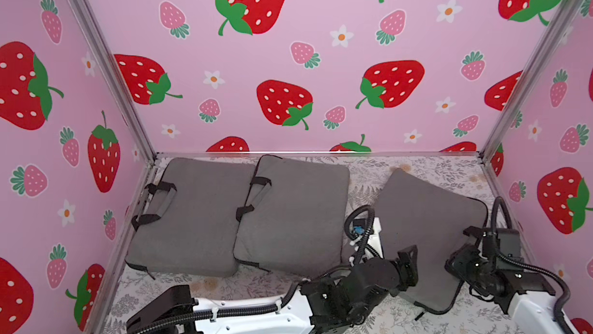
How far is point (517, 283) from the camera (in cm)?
58.3
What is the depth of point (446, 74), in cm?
104.6
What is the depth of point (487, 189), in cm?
115.7
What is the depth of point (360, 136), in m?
1.223
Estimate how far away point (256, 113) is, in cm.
115.1
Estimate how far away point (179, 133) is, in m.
1.206
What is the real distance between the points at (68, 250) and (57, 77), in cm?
39.5
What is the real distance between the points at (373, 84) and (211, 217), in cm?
62.5
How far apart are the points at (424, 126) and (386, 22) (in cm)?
39.8
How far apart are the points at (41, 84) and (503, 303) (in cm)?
101.4
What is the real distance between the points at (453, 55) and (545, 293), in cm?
70.1
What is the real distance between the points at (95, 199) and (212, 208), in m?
0.311
